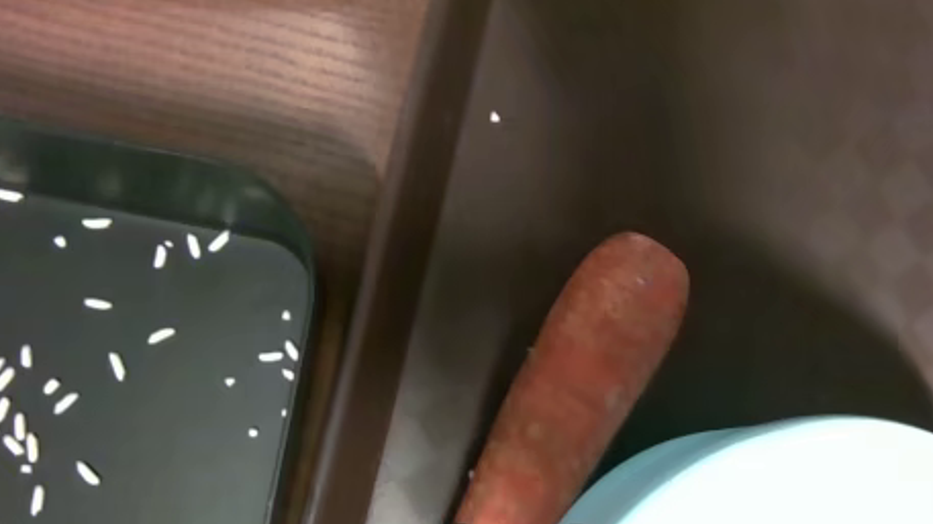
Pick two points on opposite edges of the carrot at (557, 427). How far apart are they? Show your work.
Real size ≈ 2.5 cm
Edge pixels: (507, 397), (601, 454)
Apparent size = √((601 - 507)² + (454 - 397)²) = 110 px
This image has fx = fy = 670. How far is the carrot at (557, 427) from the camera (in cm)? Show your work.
Depth = focal length · real size / apparent size = 670 · 2.5 / 110 = 15.2 cm
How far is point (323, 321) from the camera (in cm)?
16.9
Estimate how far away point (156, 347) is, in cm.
16.5
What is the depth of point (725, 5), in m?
0.177
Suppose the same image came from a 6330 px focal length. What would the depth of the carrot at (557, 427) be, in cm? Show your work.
Depth = focal length · real size / apparent size = 6330 · 2.5 / 110 = 143.9 cm
